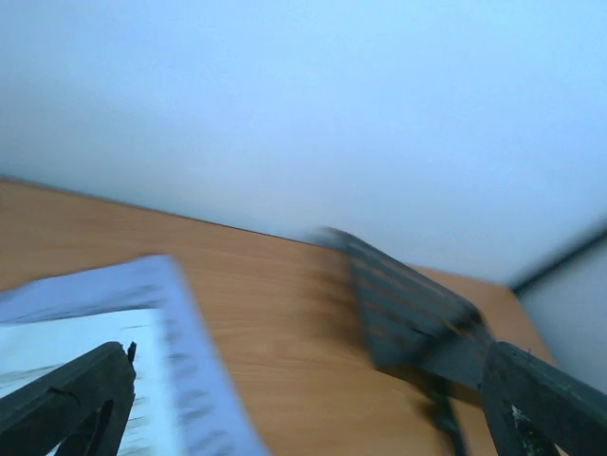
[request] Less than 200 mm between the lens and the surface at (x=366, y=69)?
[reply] No
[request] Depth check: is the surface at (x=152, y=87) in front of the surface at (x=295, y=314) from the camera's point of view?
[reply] Yes
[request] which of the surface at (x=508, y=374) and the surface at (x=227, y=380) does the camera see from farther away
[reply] surface at (x=227, y=380)
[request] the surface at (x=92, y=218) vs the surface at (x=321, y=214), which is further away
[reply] surface at (x=321, y=214)
